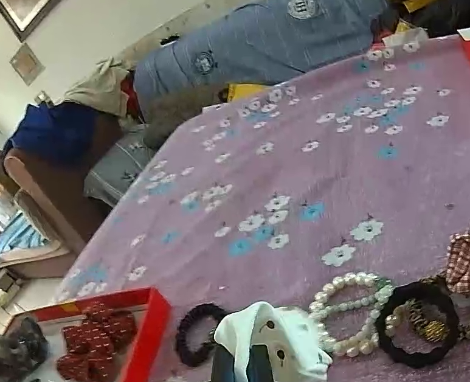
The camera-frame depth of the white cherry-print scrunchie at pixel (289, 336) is twelve centimetres.
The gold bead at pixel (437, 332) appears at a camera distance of nineteen centimetres.
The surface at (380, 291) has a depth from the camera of twenty-four centimetres.
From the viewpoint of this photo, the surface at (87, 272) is forty-nine centimetres away.
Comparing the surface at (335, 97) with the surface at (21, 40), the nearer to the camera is the surface at (335, 97).
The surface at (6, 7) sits two hundred twenty-four centimetres from the camera.
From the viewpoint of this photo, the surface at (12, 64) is two hundred sixty-three centimetres away.
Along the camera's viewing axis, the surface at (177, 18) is two hundred centimetres out.
